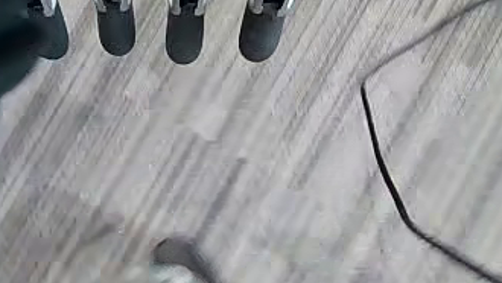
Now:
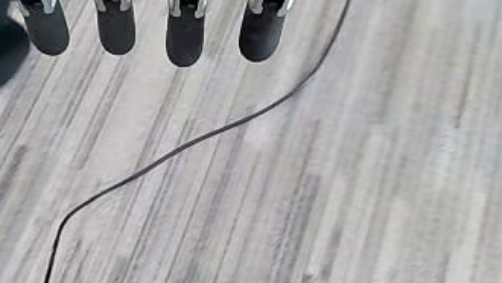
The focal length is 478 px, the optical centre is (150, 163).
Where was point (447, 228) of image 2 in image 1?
out of view
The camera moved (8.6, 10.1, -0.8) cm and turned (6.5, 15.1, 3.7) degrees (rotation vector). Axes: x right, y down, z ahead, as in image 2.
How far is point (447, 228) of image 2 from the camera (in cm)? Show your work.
Match in image 1: out of view, so can't triangulate
Estimated depth ≈ 66.6 cm
